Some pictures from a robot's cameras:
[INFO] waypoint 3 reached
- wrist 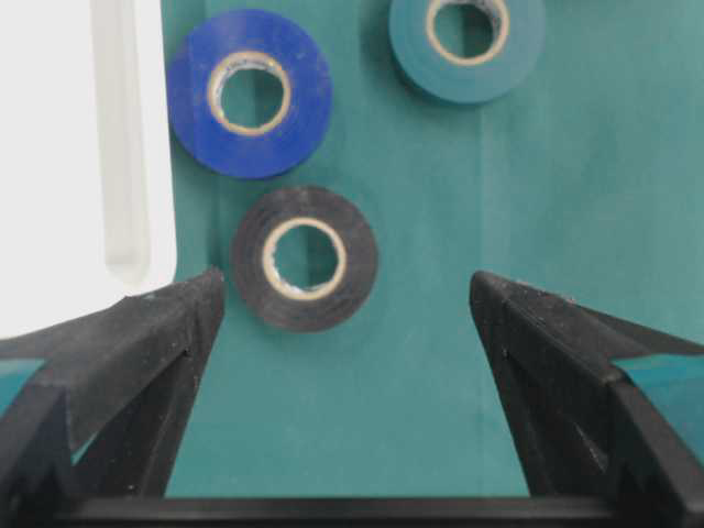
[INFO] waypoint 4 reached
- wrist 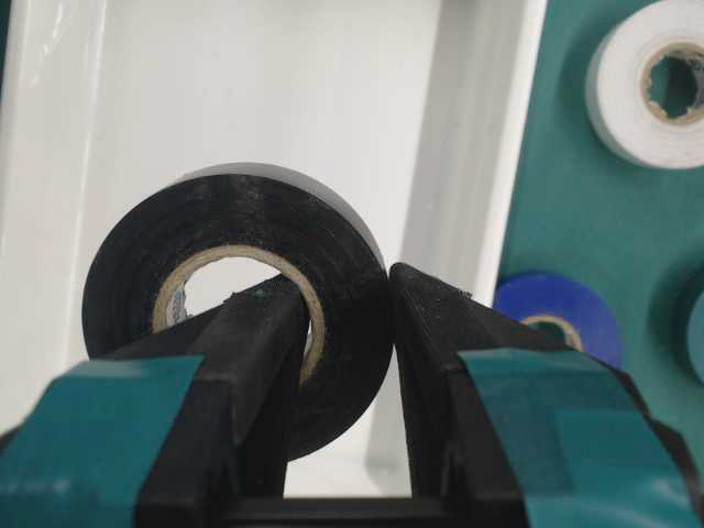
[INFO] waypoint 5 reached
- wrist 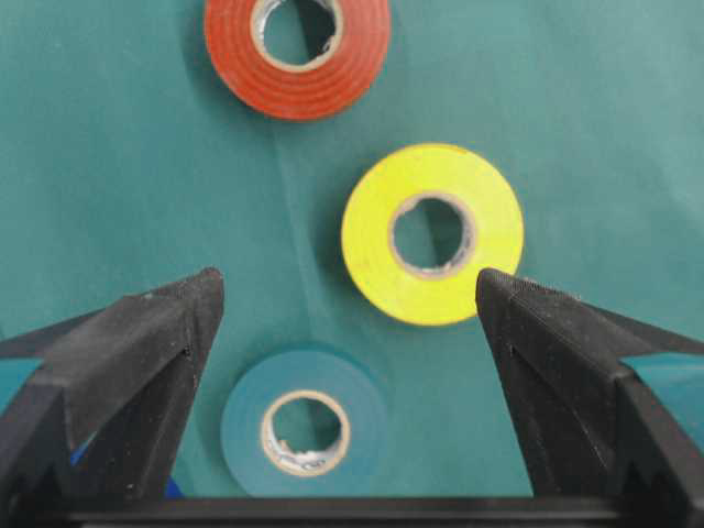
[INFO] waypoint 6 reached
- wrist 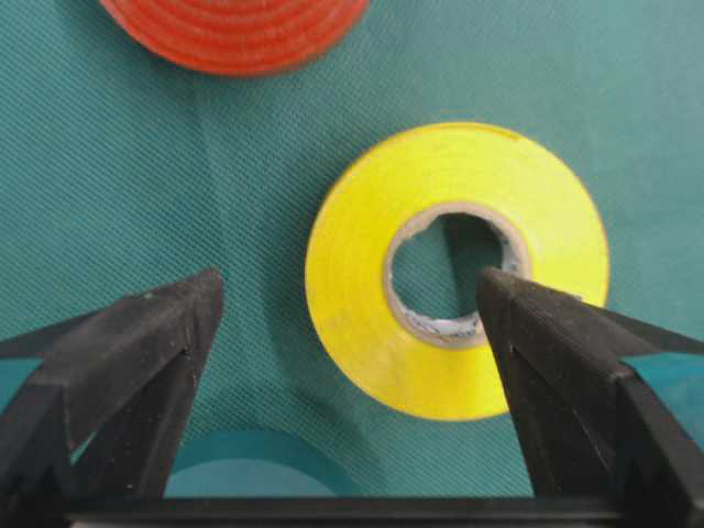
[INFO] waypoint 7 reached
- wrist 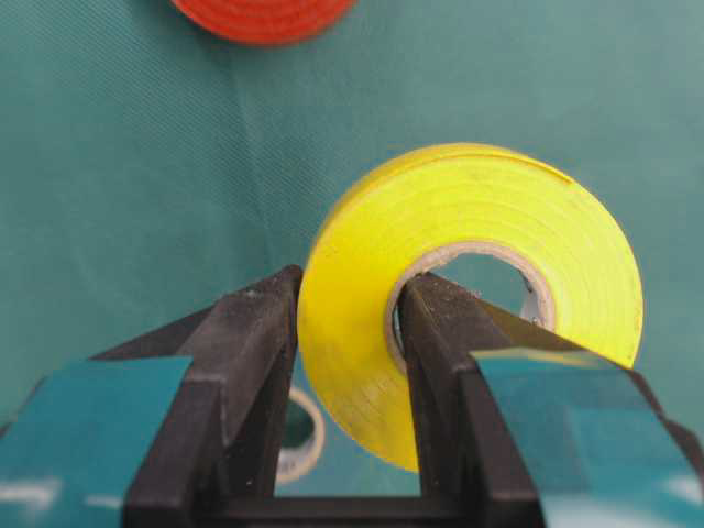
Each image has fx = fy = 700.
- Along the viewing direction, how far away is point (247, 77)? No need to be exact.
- 9 in.
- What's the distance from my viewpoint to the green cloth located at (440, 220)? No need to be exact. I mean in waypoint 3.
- 13 in.
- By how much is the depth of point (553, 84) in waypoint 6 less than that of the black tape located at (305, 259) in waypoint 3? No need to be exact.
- 6 in.
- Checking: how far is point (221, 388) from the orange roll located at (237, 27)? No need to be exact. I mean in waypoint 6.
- 4 in.
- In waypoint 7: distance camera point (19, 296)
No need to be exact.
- 10 in.
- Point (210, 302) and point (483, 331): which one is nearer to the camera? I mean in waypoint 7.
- Point (483, 331).
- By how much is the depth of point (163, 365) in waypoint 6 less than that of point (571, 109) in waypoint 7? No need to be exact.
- 5 in.
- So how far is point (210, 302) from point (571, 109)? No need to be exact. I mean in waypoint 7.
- 6 in.
